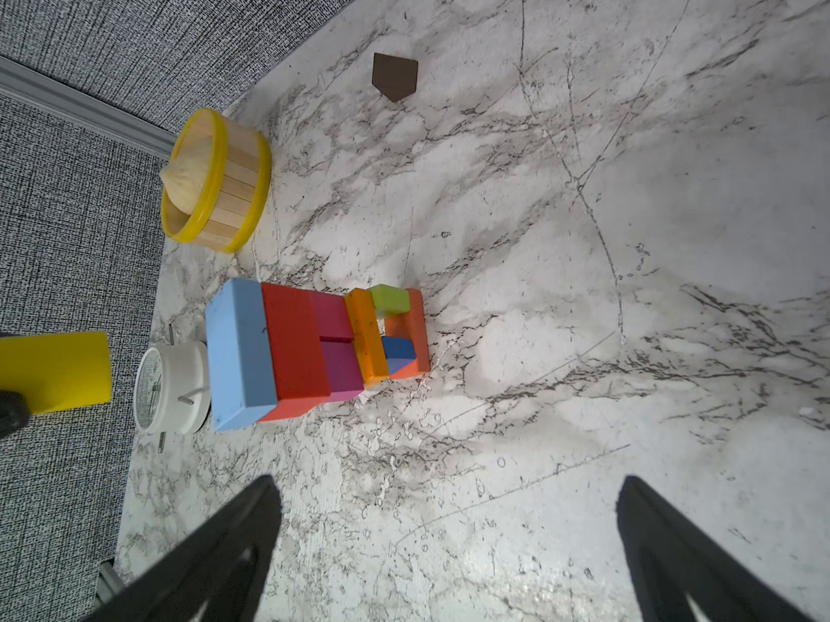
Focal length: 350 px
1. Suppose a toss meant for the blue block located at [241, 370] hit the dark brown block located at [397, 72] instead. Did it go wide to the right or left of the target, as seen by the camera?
right
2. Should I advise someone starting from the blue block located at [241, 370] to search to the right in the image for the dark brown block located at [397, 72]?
yes
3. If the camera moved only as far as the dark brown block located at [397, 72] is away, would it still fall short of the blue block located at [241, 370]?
no
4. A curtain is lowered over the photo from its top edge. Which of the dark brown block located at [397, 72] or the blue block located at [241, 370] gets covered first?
the dark brown block
